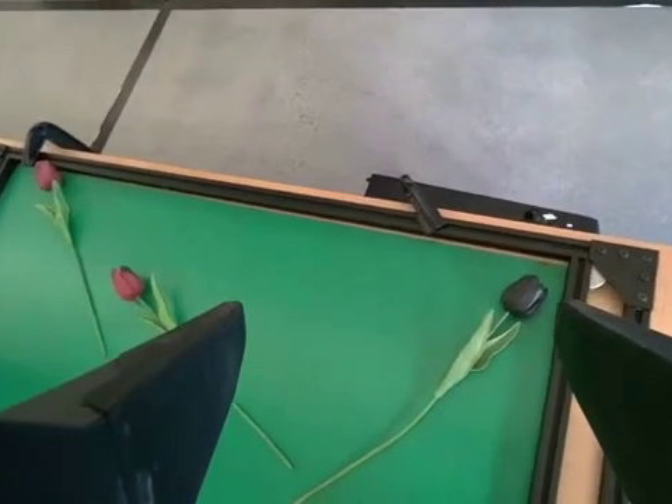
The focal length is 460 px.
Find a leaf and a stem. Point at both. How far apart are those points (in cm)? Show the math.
Leaf: pixel (461, 366), depth ≈ 44.7 cm
Stem: pixel (377, 450), depth ≈ 45.2 cm
Offset in the image plane ≈ 11.8 cm
Depth offset = 45.2 - 44.7 = 0.5 cm
Total distance = √(offset in the image plane² + depth offset²) = √(11.8² + 0.5²) = 11.8 cm
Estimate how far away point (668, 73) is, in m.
1.383
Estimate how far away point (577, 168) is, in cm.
136.0
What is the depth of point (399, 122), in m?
1.576
